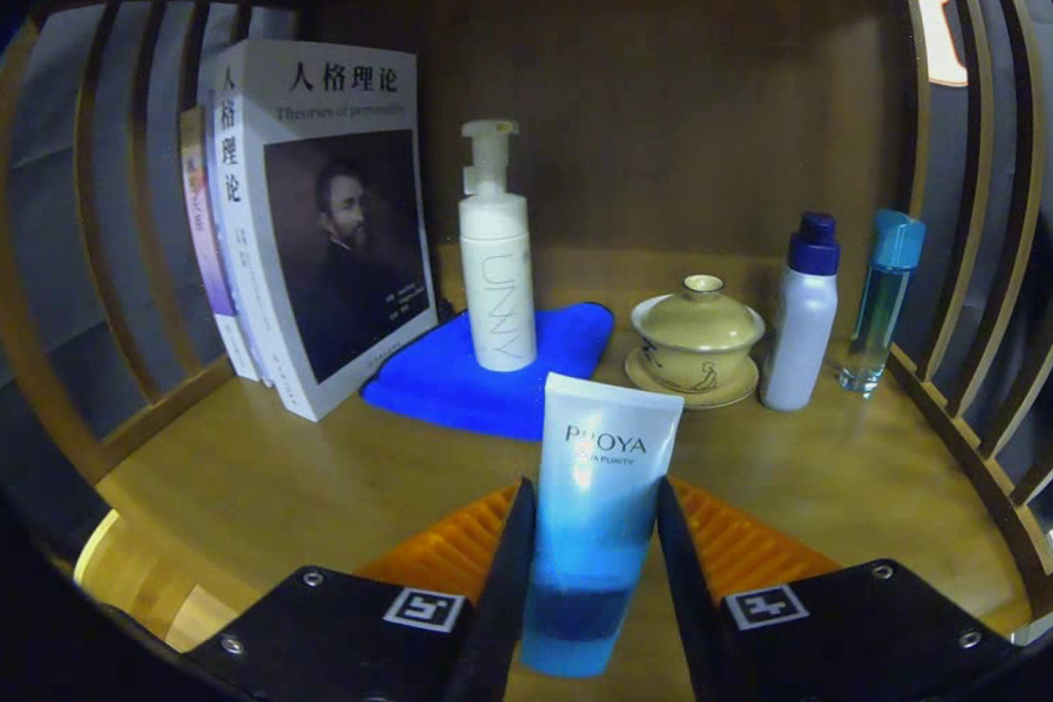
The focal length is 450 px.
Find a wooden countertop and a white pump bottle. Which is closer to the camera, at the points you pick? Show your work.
Wooden countertop: pixel (277, 497), depth ≈ 17.6 cm
White pump bottle: pixel (497, 277), depth ≈ 26.6 cm
Compare the depths: 17.6 < 26.6
Answer: wooden countertop
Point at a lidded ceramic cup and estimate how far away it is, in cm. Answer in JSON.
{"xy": [698, 337], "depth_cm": 24.0}
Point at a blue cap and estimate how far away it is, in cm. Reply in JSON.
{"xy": [814, 248], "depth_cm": 22.2}
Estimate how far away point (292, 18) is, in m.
0.259
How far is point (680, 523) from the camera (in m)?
0.105
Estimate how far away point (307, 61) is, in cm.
18.8
